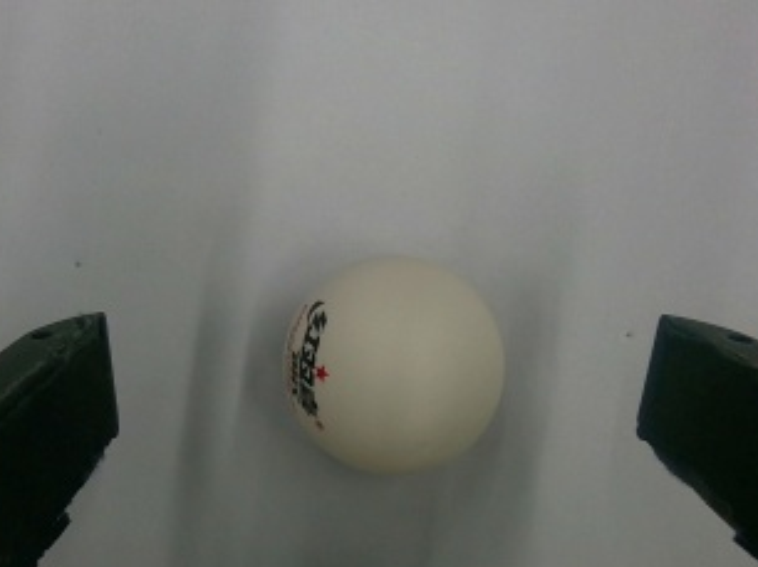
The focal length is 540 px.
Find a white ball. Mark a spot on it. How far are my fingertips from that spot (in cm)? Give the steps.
Where the fingertips would meet: pixel (378, 328), depth ~ 11.2 cm
White ball: pixel (392, 342), depth ~ 8.5 cm
Ahead = object depth - fingertip depth = 8.5 - 11.2 = -2.7 cm
Right of the fingertips ~ 0.0 cm
Down from the fingertips ~ 0.1 cm
Total distance = sqrt(ahead**2 + right**2 + down**2) = sqrt((-2.7)**2 + 0.0**2 + 0.1**2) = 2.7 cm
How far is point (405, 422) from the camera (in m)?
0.09
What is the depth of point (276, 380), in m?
0.12
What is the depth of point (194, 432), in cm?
12.3
